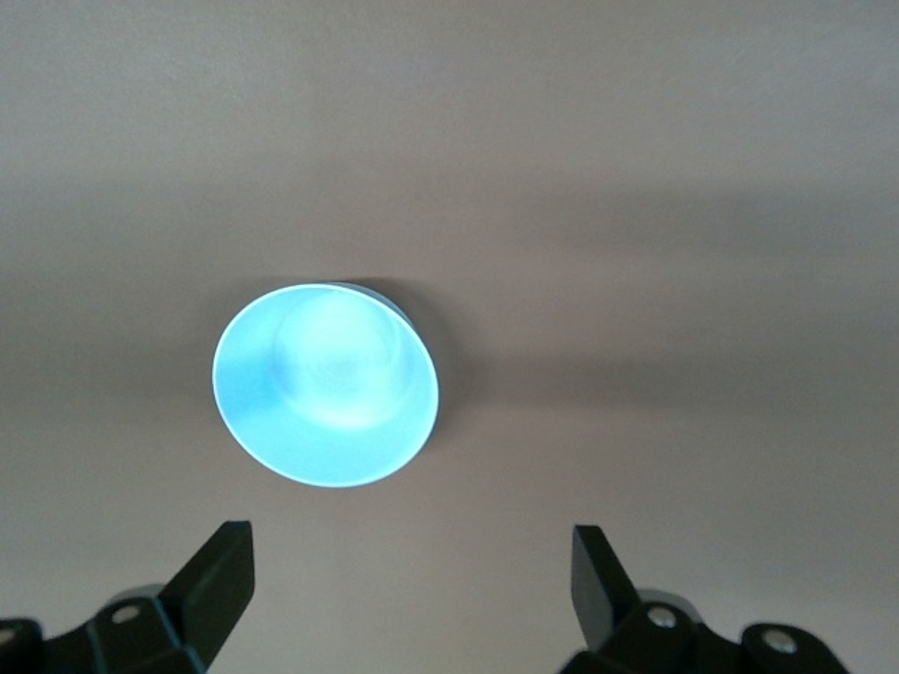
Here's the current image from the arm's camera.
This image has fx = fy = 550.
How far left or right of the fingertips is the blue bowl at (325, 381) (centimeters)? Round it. 7 left
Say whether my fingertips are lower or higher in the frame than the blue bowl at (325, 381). lower
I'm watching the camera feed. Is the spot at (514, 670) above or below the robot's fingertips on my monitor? below
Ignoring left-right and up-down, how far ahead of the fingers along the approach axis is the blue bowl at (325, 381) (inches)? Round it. 7
